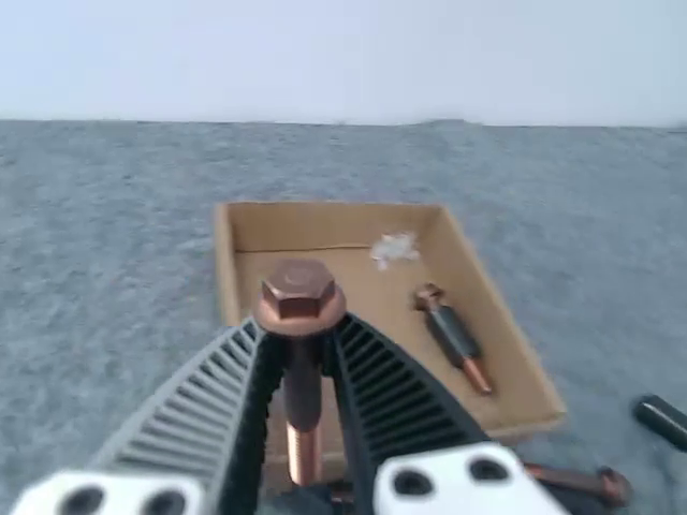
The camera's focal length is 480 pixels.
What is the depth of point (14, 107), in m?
0.362
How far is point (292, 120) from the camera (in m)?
0.440
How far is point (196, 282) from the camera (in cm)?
29.5
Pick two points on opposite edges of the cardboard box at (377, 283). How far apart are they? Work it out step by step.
Actual span ≈ 18.9 cm
Opposite edges: (215, 215), (532, 348)
Span in the image = sqrt((532 - 215)^2 + (348 - 215)^2) = 344 px
